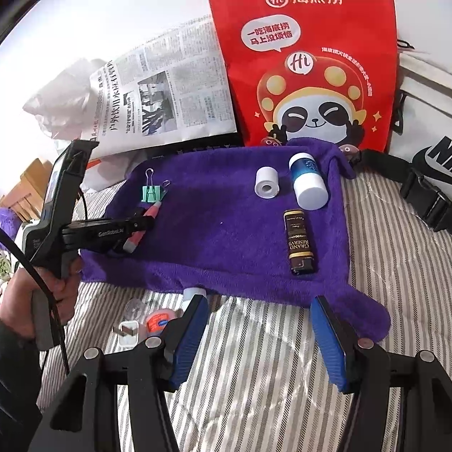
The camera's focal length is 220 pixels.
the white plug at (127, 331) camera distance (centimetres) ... 16.6
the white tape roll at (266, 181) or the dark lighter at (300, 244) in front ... dark lighter
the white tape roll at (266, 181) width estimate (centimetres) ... 2.8
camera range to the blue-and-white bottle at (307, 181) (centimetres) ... 23.3
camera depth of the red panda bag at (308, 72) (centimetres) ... 21.3
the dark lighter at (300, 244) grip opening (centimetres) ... 2.3
